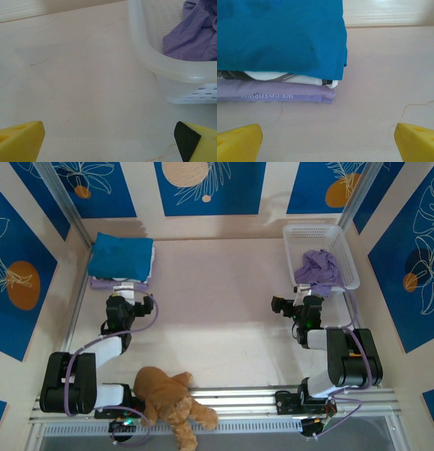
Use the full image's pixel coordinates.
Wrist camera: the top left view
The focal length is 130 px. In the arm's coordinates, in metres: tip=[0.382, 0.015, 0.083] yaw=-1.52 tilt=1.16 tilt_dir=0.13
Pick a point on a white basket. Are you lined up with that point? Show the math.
White basket: pixel (159, 64)
Where the gripper would land if lowered vertically: (120, 149)
Gap right in the picture: about 0.035 m
Gap up in the picture: about 0.023 m
Picture right, in the arm's axes = (cos(yaw), sin(yaw)) = (cos(-1.52), sin(-1.52)) = (0.051, -0.999)
Picture up, in the arm's axes = (-sin(yaw), cos(yaw)) = (0.999, 0.051)
Move = gap right * picture right + gap up * picture up = 0.035 * (0.051, -0.999) + 0.023 * (0.999, 0.051) = (0.025, -0.034) m
Target = tip + move = (0.382, 0.015) + (0.025, -0.034) = (0.407, -0.019) m
Distance to move = sqrt(0.025^2 + (-0.034)^2) = 0.042 m
Lined up (within 0.02 m)? 0.042 >= 0.02, so no
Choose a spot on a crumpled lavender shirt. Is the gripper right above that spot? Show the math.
Crumpled lavender shirt: pixel (195, 35)
Where the gripper would land if lowered vertically: (120, 149)
Gap right in the picture: about 0.120 m
Gap up in the picture: about 0.141 m
Picture right, in the arm's axes = (cos(yaw), sin(yaw)) = (cos(-1.52), sin(-1.52)) = (0.051, -0.999)
Picture up, in the arm's axes = (-sin(yaw), cos(yaw)) = (0.999, 0.051)
Move = gap right * picture right + gap up * picture up = 0.120 * (0.051, -0.999) + 0.141 * (0.999, 0.051) = (0.147, -0.113) m
Target = tip + move = (0.382, 0.015) + (0.147, -0.113) = (0.529, -0.098) m
Distance to move = sqrt(0.147^2 + (-0.113)^2) = 0.185 m
Lined up (within 0.02 m)? 0.185 >= 0.02, so no
